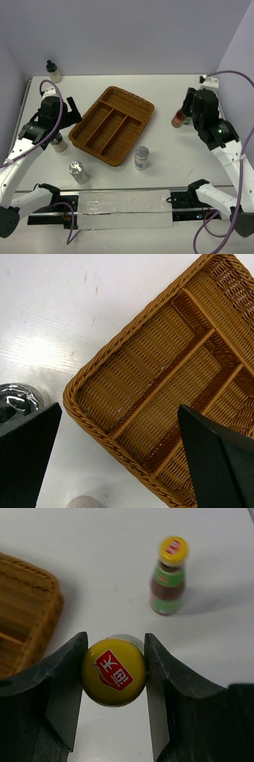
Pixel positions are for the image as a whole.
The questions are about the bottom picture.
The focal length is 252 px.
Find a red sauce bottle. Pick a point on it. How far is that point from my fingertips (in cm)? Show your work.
Where the fingertips would meet: at (115, 638), depth ≈ 14.9 cm
Red sauce bottle: at (113, 671), depth ≈ 11.5 cm
Forward = object depth − fingertip depth = 11.5 − 14.9 = -3.4 cm
Right of the fingertips ≈ 0.0 cm
Down from the fingertips ≈ 1.1 cm
Distance = √(forward² + right² + down²) = √((-3.4)² + 0.0² + 1.1²) = 3.6 cm
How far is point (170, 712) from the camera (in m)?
0.06
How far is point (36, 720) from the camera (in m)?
0.07
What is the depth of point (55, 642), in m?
0.45
